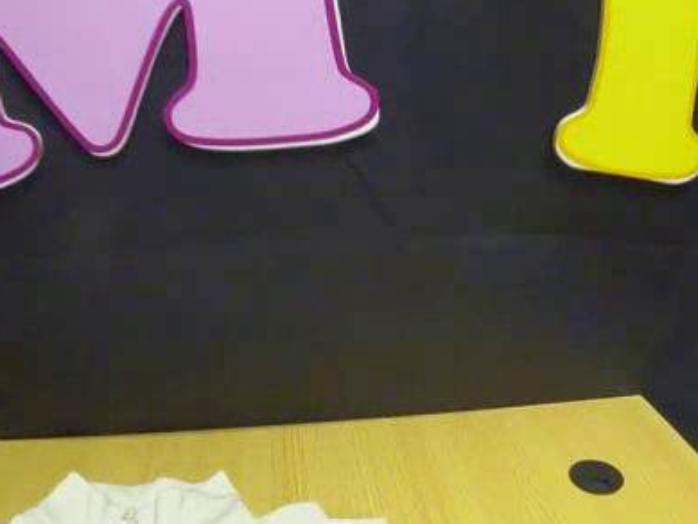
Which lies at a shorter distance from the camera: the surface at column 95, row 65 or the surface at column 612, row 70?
The surface at column 95, row 65.
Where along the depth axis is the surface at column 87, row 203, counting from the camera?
Around 430 millimetres.
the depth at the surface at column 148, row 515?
Around 429 millimetres.
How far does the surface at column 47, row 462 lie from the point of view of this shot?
Around 504 millimetres.
